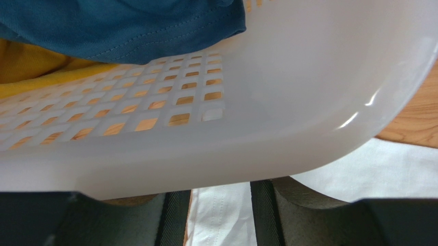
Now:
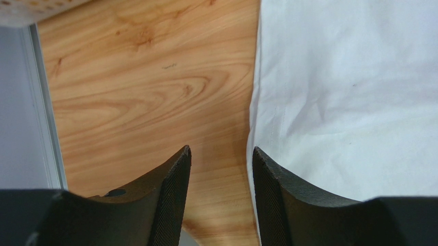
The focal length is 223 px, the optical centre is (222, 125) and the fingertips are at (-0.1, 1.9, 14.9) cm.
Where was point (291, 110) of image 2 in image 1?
[223, 232]
